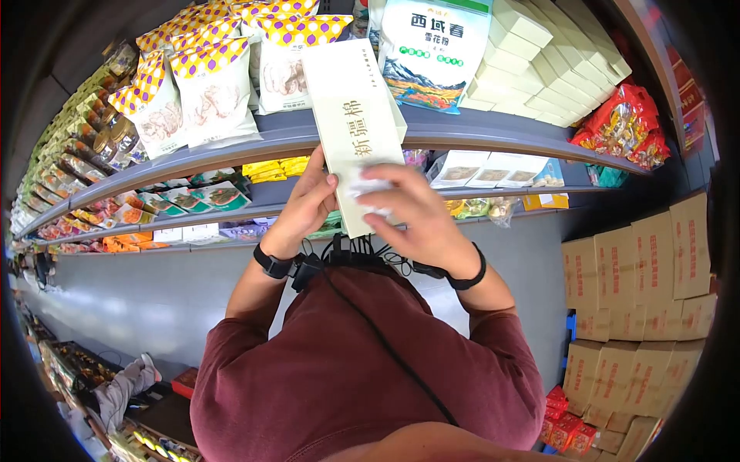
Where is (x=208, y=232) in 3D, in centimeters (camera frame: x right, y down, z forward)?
(-82.3, 6.4, 104.5)

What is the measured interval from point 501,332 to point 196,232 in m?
1.34

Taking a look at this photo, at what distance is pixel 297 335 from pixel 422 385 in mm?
145

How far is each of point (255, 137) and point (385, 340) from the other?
0.40m

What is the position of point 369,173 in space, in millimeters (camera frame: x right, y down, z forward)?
(4, -49, 244)

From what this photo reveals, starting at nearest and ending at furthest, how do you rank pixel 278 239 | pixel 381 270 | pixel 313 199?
pixel 313 199 → pixel 278 239 → pixel 381 270

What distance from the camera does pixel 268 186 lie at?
845mm

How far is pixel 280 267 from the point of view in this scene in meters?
0.34

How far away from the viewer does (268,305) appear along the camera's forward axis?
1.152 feet

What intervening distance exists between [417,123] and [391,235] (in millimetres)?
325

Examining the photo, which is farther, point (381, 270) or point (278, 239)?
point (381, 270)

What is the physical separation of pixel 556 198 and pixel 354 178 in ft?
6.23

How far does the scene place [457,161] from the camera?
76.5 centimetres

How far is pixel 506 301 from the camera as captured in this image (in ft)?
1.14

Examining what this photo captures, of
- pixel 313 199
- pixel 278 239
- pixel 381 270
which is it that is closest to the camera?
pixel 313 199

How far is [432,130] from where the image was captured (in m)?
0.49

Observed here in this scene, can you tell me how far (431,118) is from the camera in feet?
1.56

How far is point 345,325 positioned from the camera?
0.855 feet

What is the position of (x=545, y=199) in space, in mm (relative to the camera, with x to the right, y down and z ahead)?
(1360, -163, 1408)

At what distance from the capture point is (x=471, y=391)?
0.17m

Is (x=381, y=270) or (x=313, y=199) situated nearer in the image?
(x=313, y=199)

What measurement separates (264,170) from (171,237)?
815 mm
